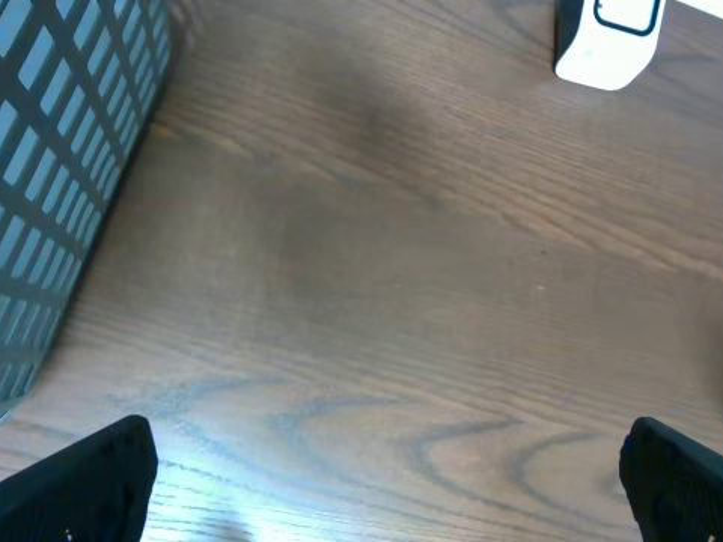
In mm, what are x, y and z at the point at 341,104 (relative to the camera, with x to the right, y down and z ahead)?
(-19, -158, 464)

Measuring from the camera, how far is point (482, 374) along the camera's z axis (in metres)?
0.442

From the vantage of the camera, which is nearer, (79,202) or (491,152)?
(79,202)

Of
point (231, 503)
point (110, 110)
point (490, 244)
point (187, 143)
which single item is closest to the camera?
point (110, 110)

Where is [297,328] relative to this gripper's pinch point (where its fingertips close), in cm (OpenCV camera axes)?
(-5.8, 1.5, 32.3)

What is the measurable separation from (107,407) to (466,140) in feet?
1.285

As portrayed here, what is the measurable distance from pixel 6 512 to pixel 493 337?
423mm

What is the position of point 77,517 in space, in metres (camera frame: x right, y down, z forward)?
(-0.043, 0.038, 0.076)

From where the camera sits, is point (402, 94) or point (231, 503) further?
point (402, 94)

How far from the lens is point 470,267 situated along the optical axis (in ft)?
1.505

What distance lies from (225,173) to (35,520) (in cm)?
39.0

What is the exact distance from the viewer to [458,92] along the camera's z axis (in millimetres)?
492

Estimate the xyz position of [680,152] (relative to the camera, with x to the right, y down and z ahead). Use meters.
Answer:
(0.364, -0.135, 0.535)

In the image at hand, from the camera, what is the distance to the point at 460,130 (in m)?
0.484

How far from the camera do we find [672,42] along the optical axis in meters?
0.564

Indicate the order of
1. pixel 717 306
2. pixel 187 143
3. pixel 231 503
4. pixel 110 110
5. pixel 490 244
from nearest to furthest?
pixel 110 110 < pixel 231 503 < pixel 187 143 < pixel 490 244 < pixel 717 306

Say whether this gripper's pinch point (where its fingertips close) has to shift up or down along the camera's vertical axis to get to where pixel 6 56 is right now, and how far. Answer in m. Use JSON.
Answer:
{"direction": "up", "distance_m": 0.115}

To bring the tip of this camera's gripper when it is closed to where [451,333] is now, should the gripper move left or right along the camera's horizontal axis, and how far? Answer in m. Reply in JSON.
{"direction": "right", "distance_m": 0.078}

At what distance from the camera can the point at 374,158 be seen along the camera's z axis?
46.1 centimetres

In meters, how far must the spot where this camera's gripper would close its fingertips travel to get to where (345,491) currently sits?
0.340

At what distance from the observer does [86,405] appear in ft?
1.238

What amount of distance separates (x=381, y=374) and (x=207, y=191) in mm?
217

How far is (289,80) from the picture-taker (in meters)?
0.459

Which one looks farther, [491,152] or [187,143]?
[491,152]

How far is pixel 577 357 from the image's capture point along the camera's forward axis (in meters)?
0.464

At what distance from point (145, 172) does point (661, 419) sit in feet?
1.756

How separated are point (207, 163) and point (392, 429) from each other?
0.279 metres
